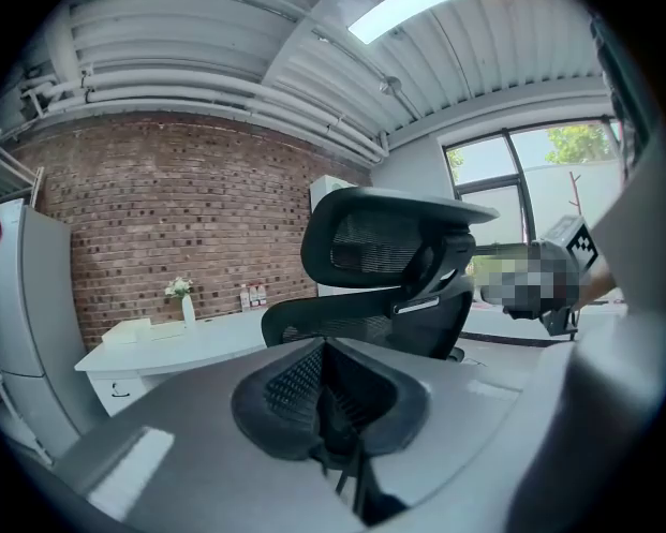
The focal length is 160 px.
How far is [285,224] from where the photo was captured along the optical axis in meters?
1.497

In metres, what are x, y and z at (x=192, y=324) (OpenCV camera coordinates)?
(-0.974, 0.416, 0.881)

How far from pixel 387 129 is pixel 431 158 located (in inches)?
31.82

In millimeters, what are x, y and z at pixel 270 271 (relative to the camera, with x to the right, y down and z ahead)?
(-561, 51, 1404)

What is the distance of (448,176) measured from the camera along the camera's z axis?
1.676 m

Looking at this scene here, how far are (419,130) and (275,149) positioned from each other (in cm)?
196.4

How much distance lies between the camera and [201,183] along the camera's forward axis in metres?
0.978

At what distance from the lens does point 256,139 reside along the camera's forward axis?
1254mm

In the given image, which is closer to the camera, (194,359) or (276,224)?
(194,359)

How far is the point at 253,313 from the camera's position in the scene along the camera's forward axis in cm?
117.3

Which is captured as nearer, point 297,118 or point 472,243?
point 472,243

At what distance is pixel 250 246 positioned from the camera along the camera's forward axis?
1.278 meters

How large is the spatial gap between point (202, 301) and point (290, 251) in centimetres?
88.3

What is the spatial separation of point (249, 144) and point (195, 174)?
596 millimetres

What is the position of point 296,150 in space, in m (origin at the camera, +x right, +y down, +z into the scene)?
(-0.405, -1.310, 1.558)

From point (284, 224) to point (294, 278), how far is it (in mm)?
533

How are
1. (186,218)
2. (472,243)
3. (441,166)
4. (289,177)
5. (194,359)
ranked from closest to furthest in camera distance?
(472,243), (194,359), (186,218), (289,177), (441,166)

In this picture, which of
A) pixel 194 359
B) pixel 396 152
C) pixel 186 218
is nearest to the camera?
pixel 194 359

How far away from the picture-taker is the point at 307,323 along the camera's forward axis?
0.265 metres

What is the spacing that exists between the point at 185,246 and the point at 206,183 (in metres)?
0.530

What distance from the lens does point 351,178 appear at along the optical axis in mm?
2155

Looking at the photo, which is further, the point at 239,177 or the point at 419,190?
the point at 419,190

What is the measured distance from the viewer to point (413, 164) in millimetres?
1948
